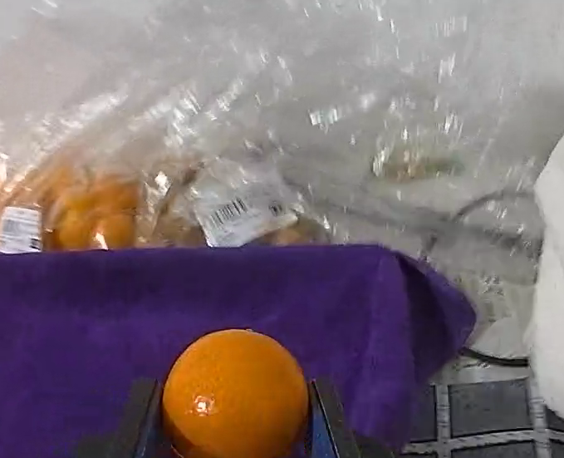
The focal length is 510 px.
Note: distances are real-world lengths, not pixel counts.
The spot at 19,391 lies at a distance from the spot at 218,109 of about 8.5 in.
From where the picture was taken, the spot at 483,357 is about 8.9 in away.
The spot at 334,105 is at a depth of 12.4 in.
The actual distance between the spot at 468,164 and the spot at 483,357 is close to 5.0 in.
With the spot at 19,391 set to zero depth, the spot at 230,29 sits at 3.1 in.
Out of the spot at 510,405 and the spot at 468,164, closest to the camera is the spot at 510,405.
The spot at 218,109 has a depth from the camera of 13.1 in.
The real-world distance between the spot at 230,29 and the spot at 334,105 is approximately 3.5 in.
